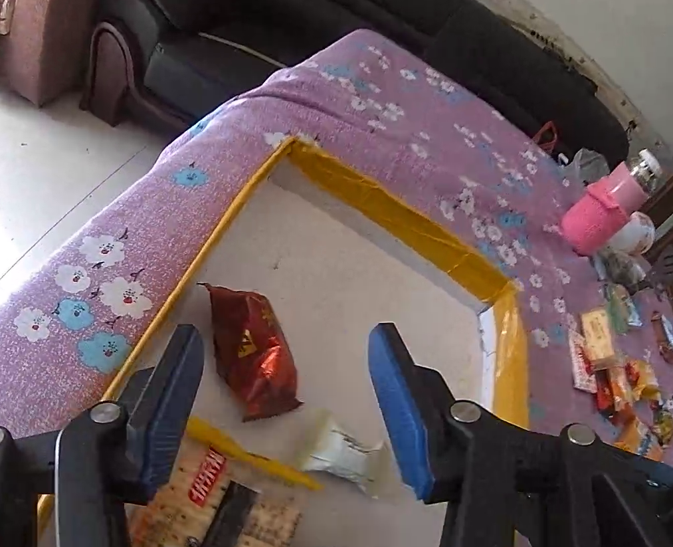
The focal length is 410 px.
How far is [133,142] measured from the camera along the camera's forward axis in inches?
46.95

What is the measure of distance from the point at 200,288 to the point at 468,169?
408 millimetres

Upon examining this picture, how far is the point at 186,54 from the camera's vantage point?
96.7 cm

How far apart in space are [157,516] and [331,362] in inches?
5.32

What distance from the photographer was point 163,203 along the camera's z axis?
0.235 meters

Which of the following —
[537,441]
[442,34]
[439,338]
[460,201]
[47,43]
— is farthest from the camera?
[442,34]

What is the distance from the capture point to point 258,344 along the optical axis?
18.6 centimetres

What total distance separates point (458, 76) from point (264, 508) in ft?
4.885

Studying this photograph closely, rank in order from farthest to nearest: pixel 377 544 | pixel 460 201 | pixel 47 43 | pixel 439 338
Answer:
1. pixel 47 43
2. pixel 460 201
3. pixel 439 338
4. pixel 377 544

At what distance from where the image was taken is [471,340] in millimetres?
319

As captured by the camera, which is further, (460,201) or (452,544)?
(460,201)

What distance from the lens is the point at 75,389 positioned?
15.4cm

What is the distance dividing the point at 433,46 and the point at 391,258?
127.7 centimetres

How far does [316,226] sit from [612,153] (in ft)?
5.512

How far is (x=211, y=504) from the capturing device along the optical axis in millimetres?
149

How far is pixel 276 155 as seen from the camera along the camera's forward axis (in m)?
0.251

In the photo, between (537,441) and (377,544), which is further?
(377,544)

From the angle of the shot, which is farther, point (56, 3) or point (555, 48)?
point (555, 48)

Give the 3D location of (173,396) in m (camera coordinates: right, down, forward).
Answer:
(-0.037, 0.029, 0.087)

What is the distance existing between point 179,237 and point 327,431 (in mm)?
137

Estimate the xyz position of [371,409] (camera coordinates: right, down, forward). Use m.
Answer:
(0.023, 0.082, 0.239)

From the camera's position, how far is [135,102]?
3.609 ft

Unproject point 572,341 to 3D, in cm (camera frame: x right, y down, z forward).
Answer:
(26.5, 8.2, 40.1)
